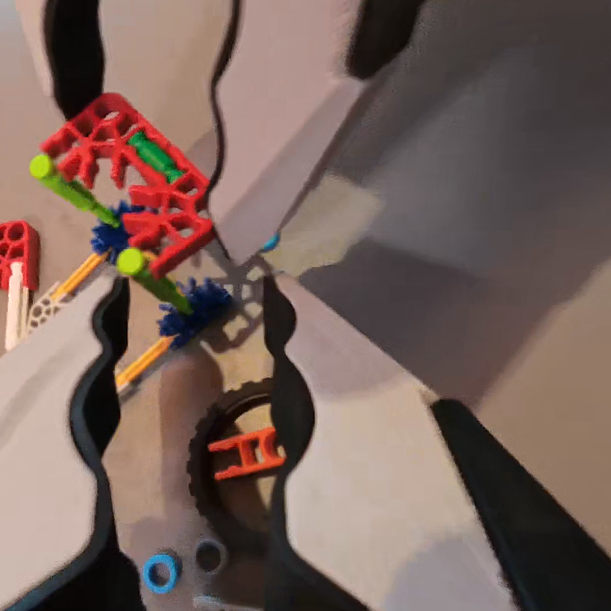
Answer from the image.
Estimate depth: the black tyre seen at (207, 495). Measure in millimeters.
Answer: Around 150 mm.
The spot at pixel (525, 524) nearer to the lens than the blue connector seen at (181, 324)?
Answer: yes
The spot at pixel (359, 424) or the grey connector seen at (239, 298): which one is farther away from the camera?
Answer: Looks like the grey connector seen at (239, 298).
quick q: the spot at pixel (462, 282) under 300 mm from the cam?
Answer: yes
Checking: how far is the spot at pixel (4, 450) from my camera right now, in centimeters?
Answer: That's 7.7 cm.
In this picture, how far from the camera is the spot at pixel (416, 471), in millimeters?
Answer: The depth is 84 mm.
